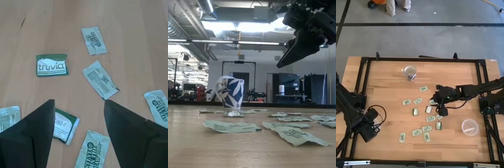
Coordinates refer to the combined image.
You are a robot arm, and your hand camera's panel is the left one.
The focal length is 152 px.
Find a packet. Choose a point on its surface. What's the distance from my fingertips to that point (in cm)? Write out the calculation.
Where the fingertips would meet: pixel (78, 109), depth ≈ 10.9 cm
Packet: pixel (65, 126), depth ≈ 21.0 cm
Forward = object depth − fingertip depth = 21.0 − 10.9 = 10.1 cm
Right of the fingertips ≈ -0.8 cm
Down from the fingertips ≈ 4.1 cm
Distance = √(forward² + right² + down²) = √(10.1² + (-0.8)² + 4.1²) = 10.9 cm
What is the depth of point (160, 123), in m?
0.220
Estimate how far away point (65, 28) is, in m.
0.287
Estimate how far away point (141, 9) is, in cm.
32.2
